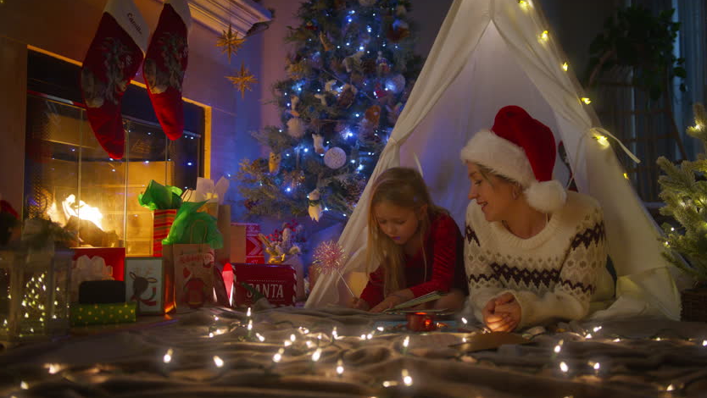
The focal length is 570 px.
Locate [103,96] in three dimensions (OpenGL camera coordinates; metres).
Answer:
(-1.15, 0.47, -2.62)

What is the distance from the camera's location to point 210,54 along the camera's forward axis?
3.96 m

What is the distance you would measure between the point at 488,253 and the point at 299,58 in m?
2.15

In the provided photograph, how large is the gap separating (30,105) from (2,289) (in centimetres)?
127

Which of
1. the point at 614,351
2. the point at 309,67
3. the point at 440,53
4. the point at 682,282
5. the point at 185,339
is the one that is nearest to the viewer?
the point at 614,351

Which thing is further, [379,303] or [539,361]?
[379,303]

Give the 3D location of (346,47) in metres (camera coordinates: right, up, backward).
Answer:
(-0.04, 0.95, -3.56)

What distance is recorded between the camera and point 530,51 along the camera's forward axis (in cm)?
242

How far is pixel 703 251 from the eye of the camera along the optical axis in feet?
6.77

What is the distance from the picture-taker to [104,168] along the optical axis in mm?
3028

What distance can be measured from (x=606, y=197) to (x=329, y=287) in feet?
4.11

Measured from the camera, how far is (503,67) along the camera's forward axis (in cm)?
294

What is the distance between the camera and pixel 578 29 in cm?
508

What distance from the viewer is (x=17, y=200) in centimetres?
252

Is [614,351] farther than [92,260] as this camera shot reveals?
No

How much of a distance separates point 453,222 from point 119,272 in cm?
144

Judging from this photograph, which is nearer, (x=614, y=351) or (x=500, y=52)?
(x=614, y=351)

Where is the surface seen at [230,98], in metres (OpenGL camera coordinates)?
(-0.91, 0.74, -4.22)

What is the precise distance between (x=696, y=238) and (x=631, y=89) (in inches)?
120

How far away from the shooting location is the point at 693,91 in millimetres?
4259

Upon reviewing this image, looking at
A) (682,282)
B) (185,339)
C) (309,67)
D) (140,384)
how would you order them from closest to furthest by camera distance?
(140,384) < (185,339) < (682,282) < (309,67)

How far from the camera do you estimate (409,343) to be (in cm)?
162

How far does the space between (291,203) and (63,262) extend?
2.00 m
